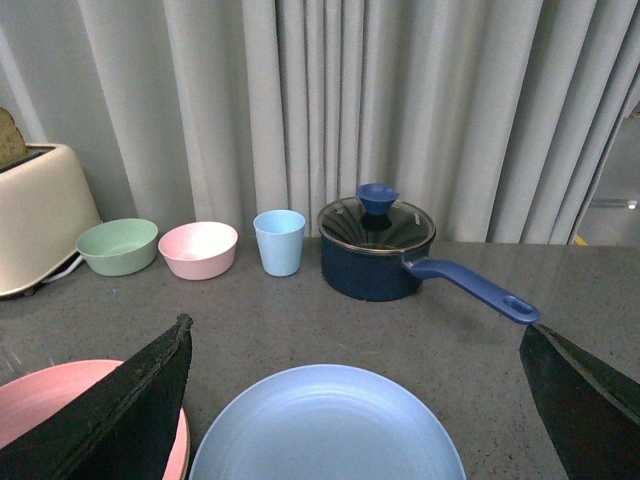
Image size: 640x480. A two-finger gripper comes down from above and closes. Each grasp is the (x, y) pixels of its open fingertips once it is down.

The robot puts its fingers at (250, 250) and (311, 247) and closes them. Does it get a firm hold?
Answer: Yes

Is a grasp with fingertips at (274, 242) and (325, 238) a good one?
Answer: No

